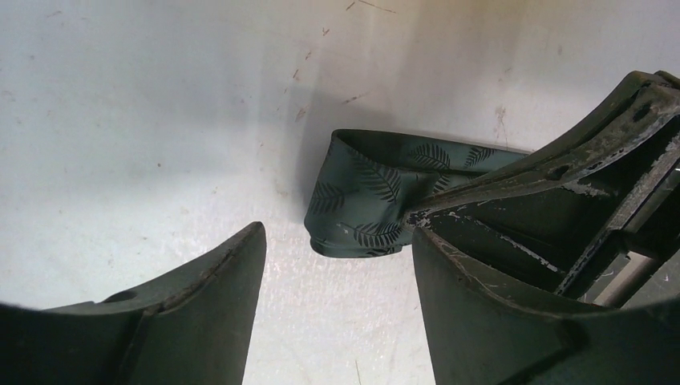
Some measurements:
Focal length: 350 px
1. How far in front of the end effector tip, along its axis, is the fabric at pixel 386,168? [inches] Reply in plain English.
The fabric at pixel 386,168 is 1.3 inches ahead.
2. Are you pointing at the fabric at pixel 386,168 closely enough that the miss is under 2 inches? (Y/N)
Y.
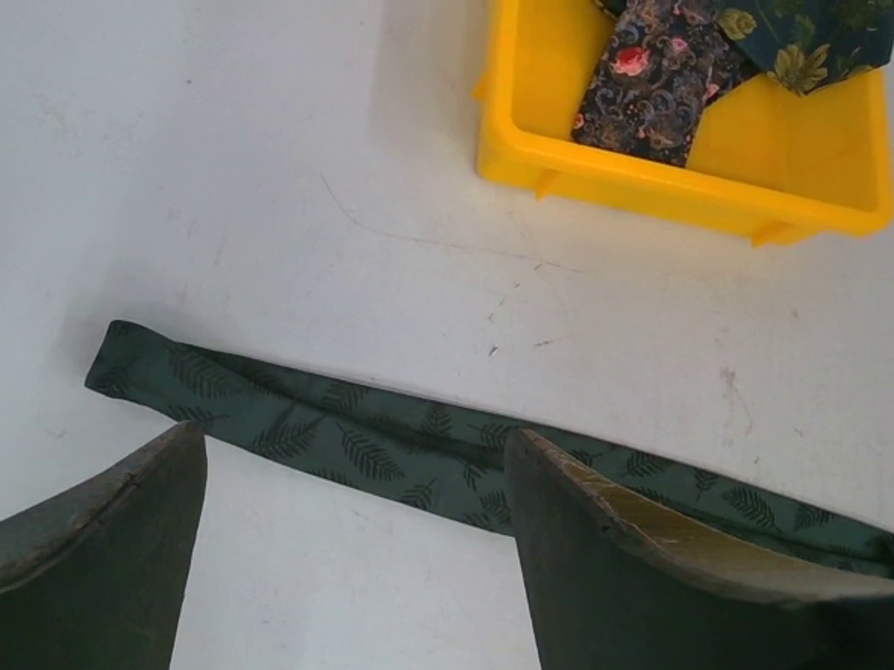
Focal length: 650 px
3. How far in front of the end effector tip, along its axis, is the fabric at pixel 405,447? [inches] Reply in plain English.
The fabric at pixel 405,447 is 4.0 inches ahead.
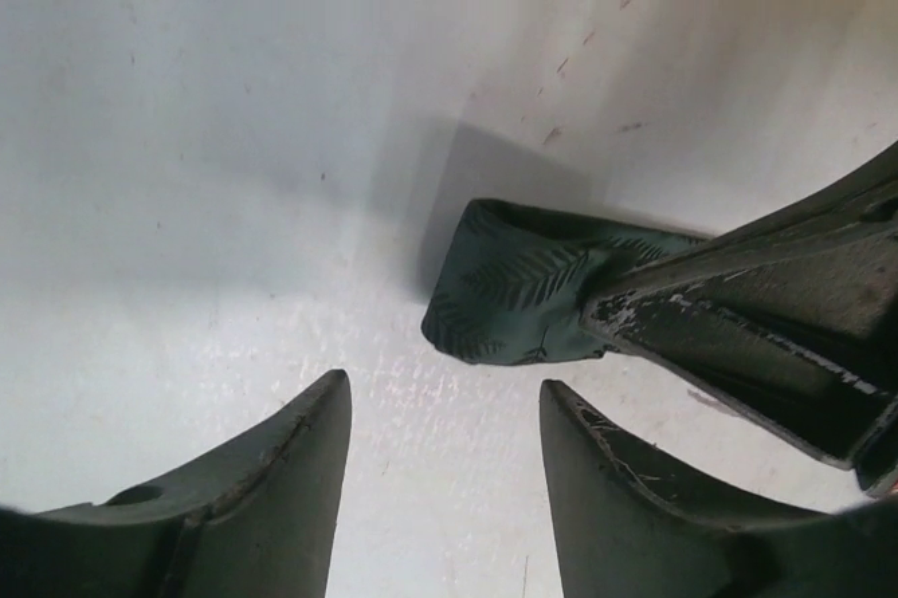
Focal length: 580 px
4. How far in front of the end effector tip, along its axis, is the pinched fabric at pixel 532,255? [inches] Reply in plain English.
The pinched fabric at pixel 532,255 is 1.4 inches ahead.
